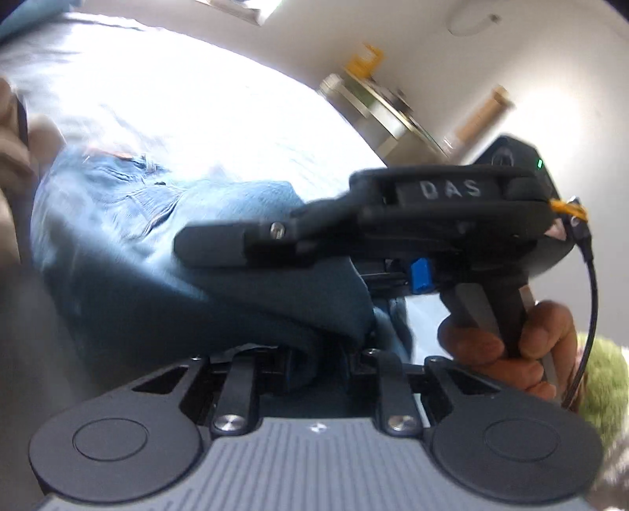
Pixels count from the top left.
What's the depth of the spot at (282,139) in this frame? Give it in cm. 69.2 cm.
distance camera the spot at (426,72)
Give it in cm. 186.0 cm.
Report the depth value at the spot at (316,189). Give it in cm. 63.2 cm.
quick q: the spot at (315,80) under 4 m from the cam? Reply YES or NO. YES.
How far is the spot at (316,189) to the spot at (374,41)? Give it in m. 1.845 m.
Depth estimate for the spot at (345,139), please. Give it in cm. 104.2 cm.
